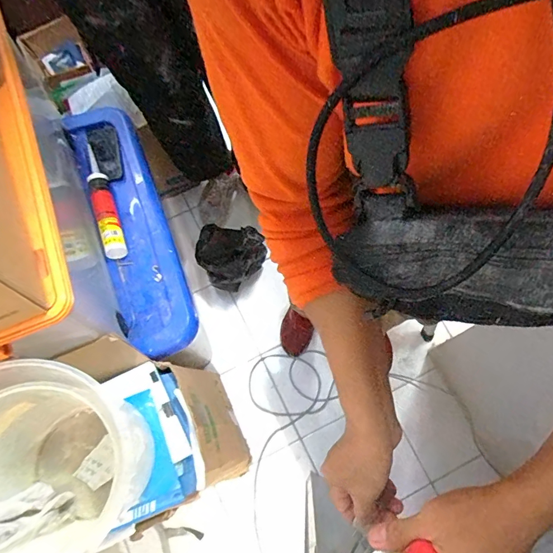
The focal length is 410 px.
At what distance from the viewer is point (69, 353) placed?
0.765 m

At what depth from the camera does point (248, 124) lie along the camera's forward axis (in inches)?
12.22

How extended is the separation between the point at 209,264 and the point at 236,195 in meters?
0.332

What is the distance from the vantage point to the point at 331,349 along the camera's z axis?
15.42 inches

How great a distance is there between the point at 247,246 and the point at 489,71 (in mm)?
1053

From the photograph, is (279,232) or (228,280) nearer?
(279,232)

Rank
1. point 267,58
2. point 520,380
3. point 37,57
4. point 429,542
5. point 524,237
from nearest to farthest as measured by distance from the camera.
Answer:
point 524,237
point 267,58
point 429,542
point 520,380
point 37,57

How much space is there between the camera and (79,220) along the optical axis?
1001 millimetres

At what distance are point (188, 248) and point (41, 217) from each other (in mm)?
792

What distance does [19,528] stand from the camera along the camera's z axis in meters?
0.607

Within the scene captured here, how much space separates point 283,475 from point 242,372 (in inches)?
13.53

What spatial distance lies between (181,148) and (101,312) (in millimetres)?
590

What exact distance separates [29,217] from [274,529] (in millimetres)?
1037

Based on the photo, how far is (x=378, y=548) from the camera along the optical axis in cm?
33.0

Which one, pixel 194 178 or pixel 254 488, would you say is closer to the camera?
pixel 254 488

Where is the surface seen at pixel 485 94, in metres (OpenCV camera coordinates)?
(0.102, -0.087, 0.201)

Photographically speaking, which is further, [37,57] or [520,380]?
[37,57]

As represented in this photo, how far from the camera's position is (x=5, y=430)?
2.185 feet

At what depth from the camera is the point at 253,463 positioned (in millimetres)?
1202

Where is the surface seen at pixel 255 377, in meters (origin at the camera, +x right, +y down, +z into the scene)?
(-0.065, 0.333, 1.303)

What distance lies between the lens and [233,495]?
1176mm

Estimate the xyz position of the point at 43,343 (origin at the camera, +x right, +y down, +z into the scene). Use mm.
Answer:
(-439, 133, 798)

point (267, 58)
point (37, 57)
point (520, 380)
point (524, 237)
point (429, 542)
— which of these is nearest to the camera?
point (524, 237)
